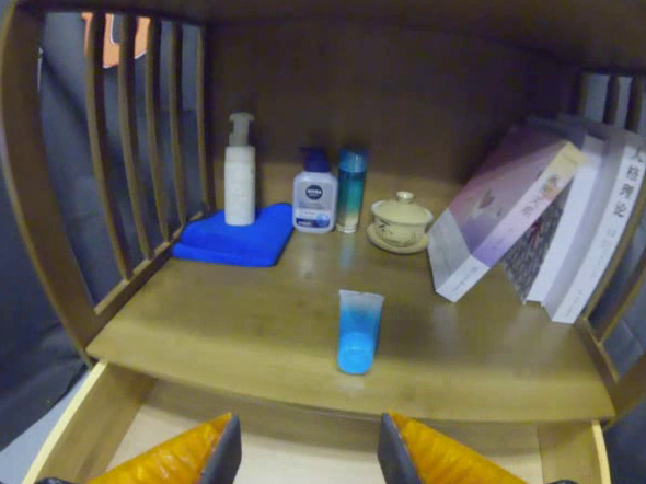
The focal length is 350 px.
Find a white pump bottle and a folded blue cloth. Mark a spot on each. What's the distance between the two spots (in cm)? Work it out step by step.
White pump bottle: at (239, 172), depth ≈ 45.3 cm
Folded blue cloth: at (234, 239), depth ≈ 42.7 cm
Difference across the image ≈ 11.1 cm
Depth difference = 45.3 - 42.7 = 2.6 cm
Distance = √(difference across the image² + depth difference²) = √(11.1² + 2.6²) = 11.4 cm
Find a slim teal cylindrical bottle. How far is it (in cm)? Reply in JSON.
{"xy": [352, 191], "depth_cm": 47.6}
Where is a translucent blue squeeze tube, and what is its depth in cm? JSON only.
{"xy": [358, 333], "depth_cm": 29.1}
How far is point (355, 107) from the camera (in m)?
0.42
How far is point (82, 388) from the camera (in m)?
0.26
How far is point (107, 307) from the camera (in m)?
0.32
